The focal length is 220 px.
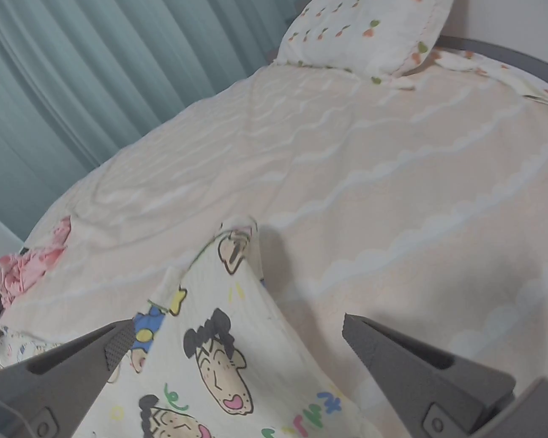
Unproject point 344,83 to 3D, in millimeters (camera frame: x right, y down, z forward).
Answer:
(147, -261, 386)

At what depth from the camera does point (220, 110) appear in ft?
1.988

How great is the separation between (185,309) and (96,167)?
1.646 metres

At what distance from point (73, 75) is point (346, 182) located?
1579 mm

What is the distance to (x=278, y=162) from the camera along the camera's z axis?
0.274m

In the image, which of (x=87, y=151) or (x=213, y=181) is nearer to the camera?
(x=213, y=181)

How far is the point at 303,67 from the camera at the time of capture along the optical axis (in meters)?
0.595

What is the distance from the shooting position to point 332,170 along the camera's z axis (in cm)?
22.5

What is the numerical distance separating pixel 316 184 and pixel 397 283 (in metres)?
0.122

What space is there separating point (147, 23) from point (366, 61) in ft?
3.878

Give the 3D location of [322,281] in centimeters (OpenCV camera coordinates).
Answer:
(3.5, 4.3, 15.2)

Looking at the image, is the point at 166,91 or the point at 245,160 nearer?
the point at 245,160

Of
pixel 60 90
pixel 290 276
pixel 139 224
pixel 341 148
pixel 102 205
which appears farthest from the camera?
pixel 60 90

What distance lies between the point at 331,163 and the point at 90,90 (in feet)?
4.856

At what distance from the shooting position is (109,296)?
0.211 meters

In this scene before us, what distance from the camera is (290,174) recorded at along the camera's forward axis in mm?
248

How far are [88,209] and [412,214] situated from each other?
70.7cm

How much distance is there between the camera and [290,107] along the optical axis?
1.284ft

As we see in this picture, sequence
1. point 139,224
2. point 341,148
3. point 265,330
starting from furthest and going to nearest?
point 139,224, point 341,148, point 265,330

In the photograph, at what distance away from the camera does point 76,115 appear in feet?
3.091

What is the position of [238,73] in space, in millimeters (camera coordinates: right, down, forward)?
(-177, -836, 1103)

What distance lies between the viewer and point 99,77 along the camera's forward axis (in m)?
0.862

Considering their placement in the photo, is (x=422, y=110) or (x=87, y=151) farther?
(x=87, y=151)
